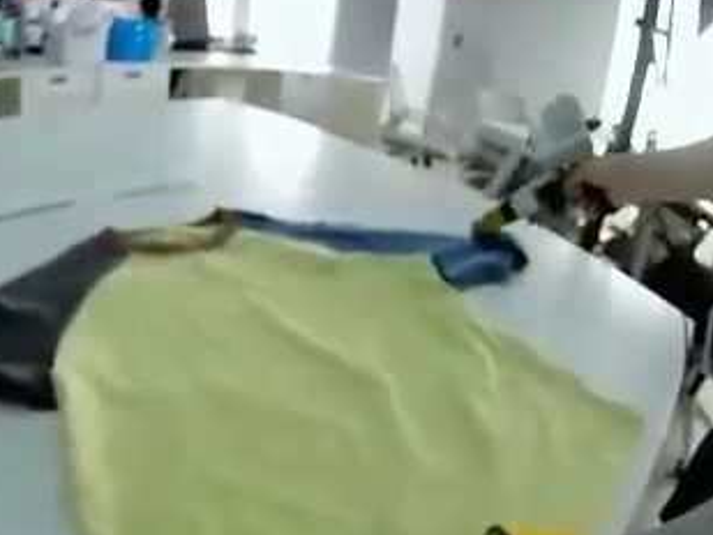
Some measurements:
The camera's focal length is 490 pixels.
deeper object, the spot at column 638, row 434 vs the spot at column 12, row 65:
spot at column 12, row 65
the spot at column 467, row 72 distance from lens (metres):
4.82
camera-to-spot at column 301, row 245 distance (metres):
0.44
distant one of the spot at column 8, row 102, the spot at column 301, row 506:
spot at column 8, row 102
